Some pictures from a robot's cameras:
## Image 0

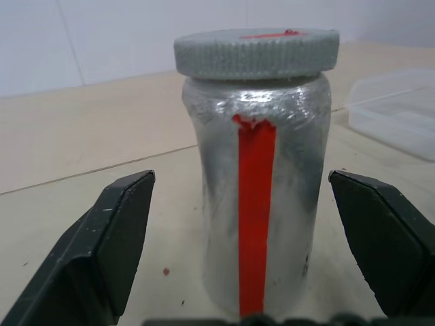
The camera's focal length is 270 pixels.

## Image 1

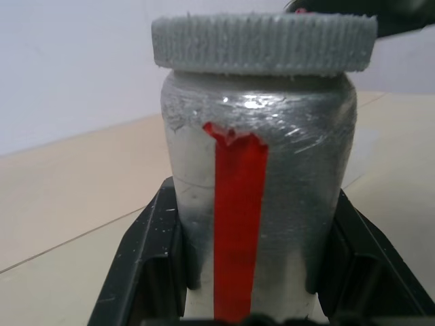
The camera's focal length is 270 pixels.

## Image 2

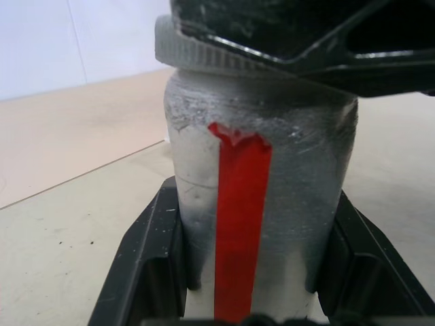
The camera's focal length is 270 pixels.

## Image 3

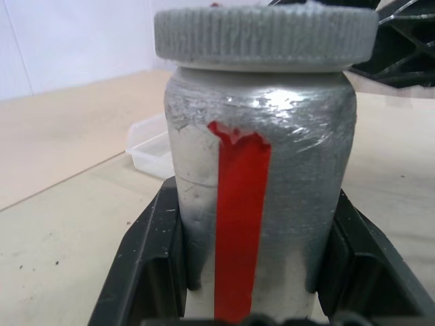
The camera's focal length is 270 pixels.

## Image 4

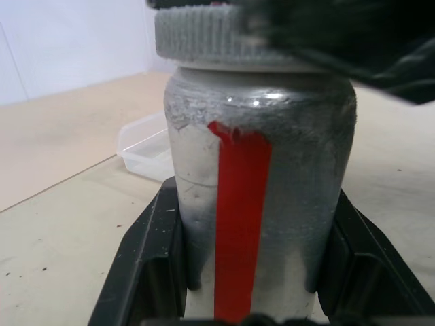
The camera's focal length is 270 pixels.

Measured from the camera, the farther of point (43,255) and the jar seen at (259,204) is point (43,255).
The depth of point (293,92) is five centimetres.
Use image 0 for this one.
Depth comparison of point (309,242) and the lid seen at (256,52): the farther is point (309,242).
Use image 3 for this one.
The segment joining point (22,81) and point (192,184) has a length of sixty-five centimetres.
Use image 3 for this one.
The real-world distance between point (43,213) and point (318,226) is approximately twenty-three centimetres.
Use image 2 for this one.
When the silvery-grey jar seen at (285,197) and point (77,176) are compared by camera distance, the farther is point (77,176).
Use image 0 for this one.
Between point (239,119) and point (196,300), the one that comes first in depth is point (239,119).
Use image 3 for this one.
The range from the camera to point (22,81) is fifty-four centimetres.
